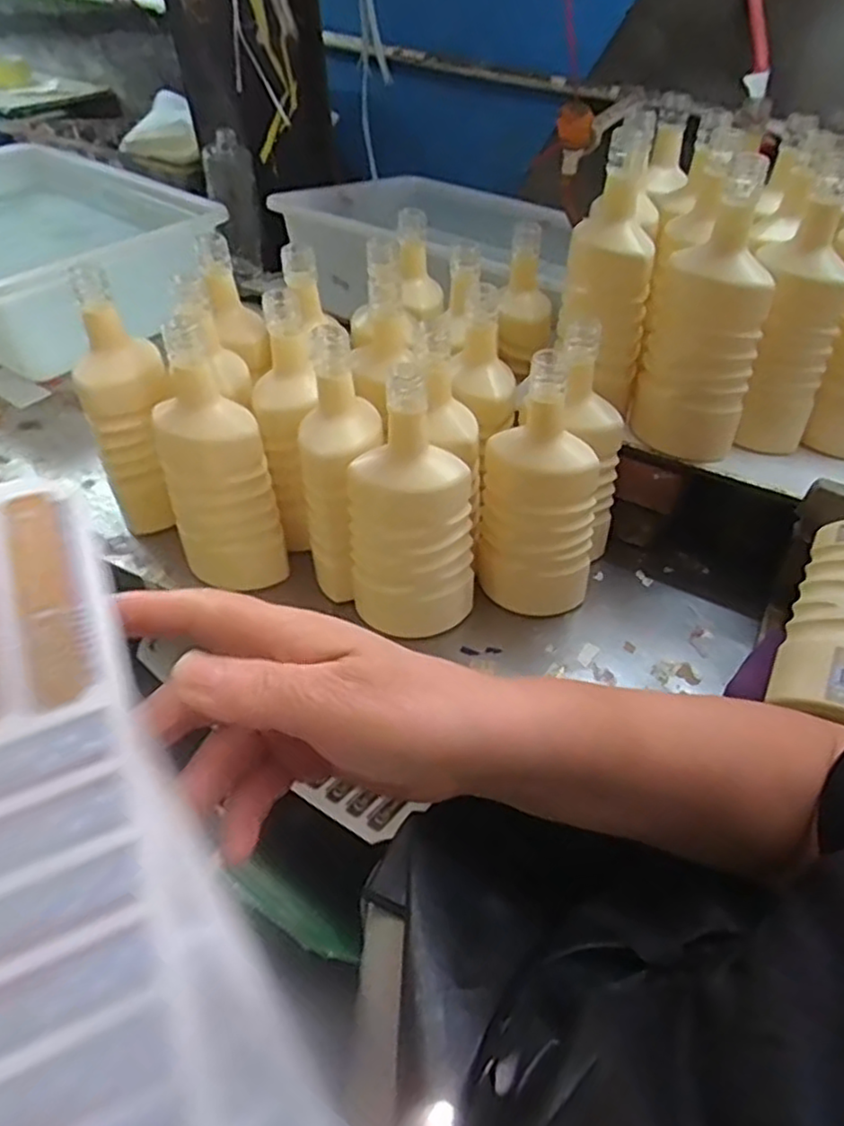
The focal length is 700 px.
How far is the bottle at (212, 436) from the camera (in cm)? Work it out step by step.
Opposite edges: (175, 315), (245, 591)
Real size ≈ 25.0 cm
Apparent size = √((245 − 175)² + (591 − 315)²) = 285 px
Depth = focal length × real size ÷ apparent size = 700 × 25.0 ÷ 285 = 61.4 cm
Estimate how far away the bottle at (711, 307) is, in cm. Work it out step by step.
Opposite edges: (753, 151), (672, 457)
Real size ≈ 28.3 cm
Apparent size = √((753 − 672)² + (457 − 151)²) = 317 px
Depth = focal length × real size ÷ apparent size = 700 × 28.3 ÷ 317 = 62.5 cm
